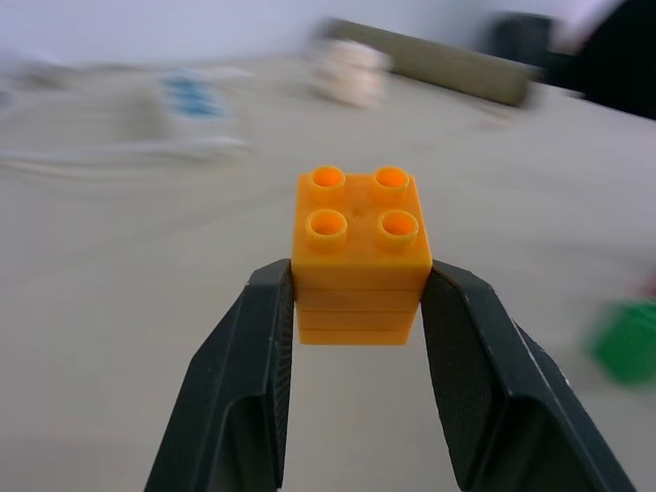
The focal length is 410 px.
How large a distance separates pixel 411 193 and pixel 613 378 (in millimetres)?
188

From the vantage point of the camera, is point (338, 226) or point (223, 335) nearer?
point (223, 335)

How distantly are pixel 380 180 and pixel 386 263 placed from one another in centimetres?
2.7

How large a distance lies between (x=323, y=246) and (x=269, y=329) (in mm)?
28

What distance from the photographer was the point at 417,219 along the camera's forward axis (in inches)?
3.89

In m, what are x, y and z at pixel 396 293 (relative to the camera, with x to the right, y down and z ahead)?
(0.016, 0.011, 0.098)

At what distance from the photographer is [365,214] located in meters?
0.10

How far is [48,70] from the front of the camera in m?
0.50

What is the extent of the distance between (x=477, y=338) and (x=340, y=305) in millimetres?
42

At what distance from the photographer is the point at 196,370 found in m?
0.06

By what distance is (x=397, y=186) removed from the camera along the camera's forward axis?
0.328ft

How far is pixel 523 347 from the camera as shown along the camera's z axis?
0.07 metres

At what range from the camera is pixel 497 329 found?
67mm

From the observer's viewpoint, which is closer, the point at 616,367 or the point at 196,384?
the point at 196,384

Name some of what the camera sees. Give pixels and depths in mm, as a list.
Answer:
- orange brick (360,256): 89 mm

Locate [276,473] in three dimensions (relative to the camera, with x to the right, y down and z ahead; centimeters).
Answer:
(-0.9, 3.9, 6.9)

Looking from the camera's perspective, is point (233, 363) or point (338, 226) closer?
point (233, 363)

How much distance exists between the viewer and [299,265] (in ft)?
0.30
